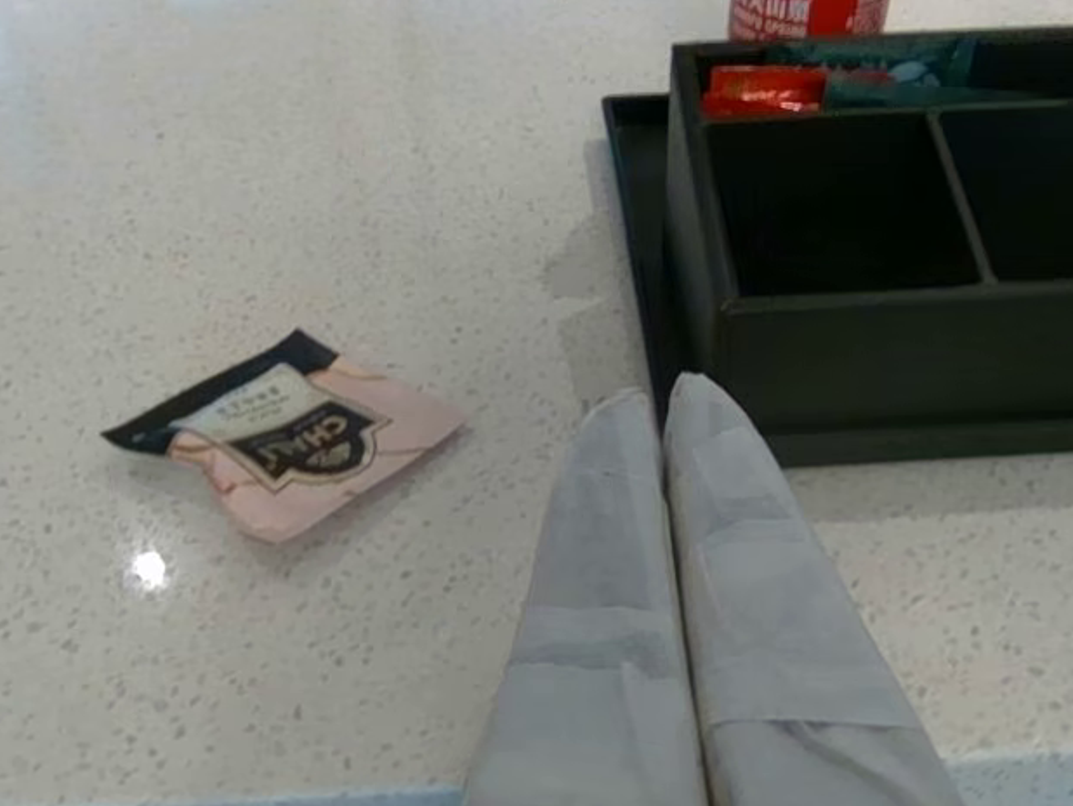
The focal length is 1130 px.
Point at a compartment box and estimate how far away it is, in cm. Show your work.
Pixel: (950, 261)
Edge pixels: (952, 104), (966, 415)
Apparent span = sqrt((966 - 952)**2 + (415 - 104)**2) = 311 px
True span ~ 9.9 cm
Depth = focal length * true span / apparent span = 1130 * 9.9 / 311 = 36.0 cm
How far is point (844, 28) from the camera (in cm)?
40.9
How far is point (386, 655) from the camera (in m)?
0.325
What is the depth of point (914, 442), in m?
0.363
